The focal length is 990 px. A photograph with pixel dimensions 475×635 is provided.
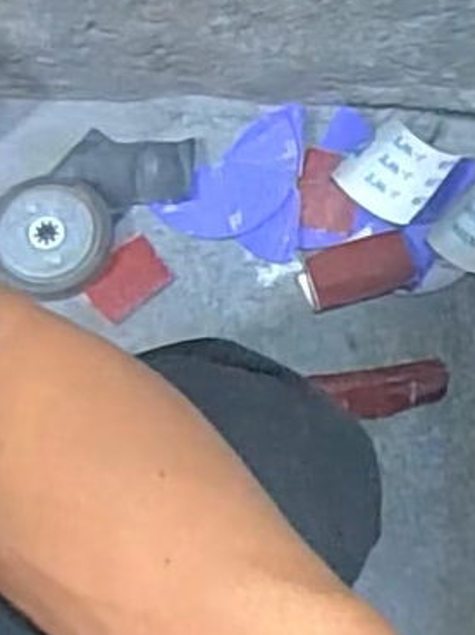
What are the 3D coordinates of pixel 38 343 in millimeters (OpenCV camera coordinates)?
(-69, 8, 358)

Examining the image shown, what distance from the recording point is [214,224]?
0.889 meters

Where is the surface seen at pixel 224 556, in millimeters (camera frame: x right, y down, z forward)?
(-3, 72, 318)

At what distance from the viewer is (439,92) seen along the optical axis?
86.7 cm

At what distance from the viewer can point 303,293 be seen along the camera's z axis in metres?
0.882

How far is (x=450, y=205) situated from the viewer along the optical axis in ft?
2.907

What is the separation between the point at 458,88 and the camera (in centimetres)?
85.8

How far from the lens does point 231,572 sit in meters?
0.315

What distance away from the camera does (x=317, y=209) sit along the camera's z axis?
89.3cm

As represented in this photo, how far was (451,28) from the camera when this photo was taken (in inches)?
30.72

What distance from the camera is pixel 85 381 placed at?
35.3 cm

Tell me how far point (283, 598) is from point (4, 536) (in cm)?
9.5

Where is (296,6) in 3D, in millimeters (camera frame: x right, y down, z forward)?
(47, -250, 772)
